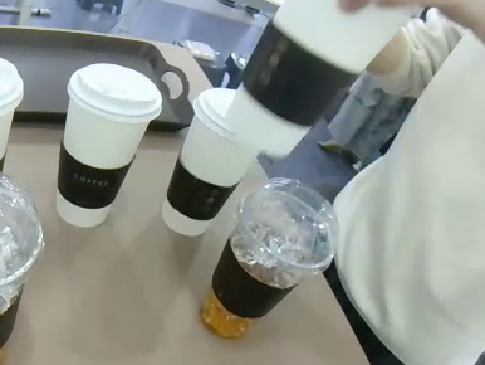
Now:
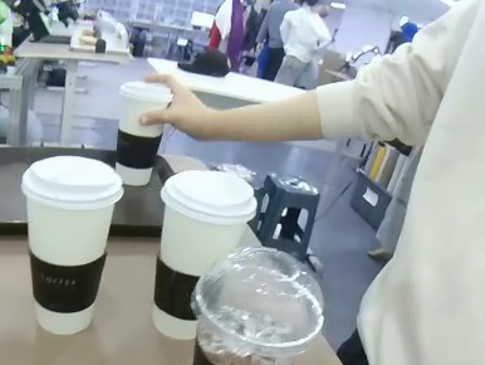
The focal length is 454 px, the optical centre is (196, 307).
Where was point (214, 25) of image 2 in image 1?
out of view
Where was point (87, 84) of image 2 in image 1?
out of view
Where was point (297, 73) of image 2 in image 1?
out of view
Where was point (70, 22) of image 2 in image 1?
out of view
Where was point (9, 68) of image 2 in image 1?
out of view
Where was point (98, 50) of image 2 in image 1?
out of view
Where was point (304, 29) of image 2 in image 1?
out of view
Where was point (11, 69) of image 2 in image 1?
out of view
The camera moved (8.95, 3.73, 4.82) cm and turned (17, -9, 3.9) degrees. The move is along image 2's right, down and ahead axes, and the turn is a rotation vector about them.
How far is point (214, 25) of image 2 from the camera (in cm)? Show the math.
In image 1: out of view, so can't triangulate
Depth by eye ≈ 533.6 cm
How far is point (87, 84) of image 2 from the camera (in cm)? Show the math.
In image 1: out of view, so can't triangulate
Depth by eye ≈ 431.1 cm
